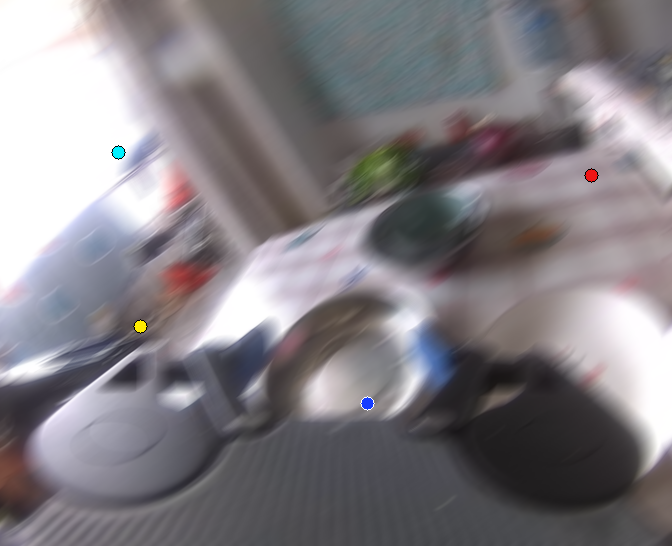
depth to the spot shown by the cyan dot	80 inches.
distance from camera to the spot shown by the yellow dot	75 inches.
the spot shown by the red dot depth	13 inches.
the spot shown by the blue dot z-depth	11 inches.
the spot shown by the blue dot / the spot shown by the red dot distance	17 inches.
